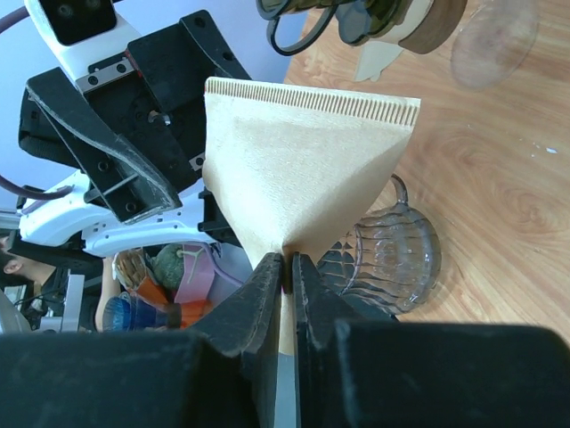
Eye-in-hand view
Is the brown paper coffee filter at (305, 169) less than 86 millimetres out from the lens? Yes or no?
no

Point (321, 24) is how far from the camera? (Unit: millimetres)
Looks like 288 millimetres.

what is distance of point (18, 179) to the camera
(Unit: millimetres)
About 722 millimetres.

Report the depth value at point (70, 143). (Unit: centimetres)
23.0 centimetres.

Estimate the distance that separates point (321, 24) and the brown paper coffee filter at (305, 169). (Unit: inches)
~7.3 inches

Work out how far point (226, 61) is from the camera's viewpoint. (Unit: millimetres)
I'd say 250 millimetres.

